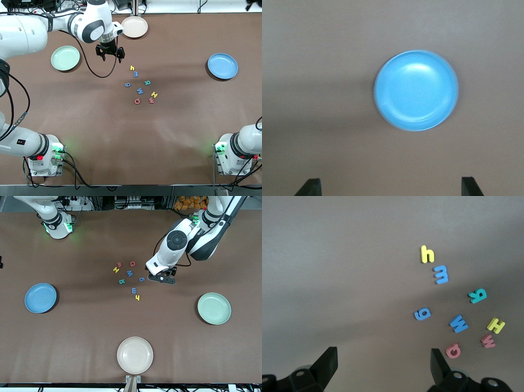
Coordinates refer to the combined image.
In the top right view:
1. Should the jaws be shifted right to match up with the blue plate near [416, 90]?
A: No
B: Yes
B
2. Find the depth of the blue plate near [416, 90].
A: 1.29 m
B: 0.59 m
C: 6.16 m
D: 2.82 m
B
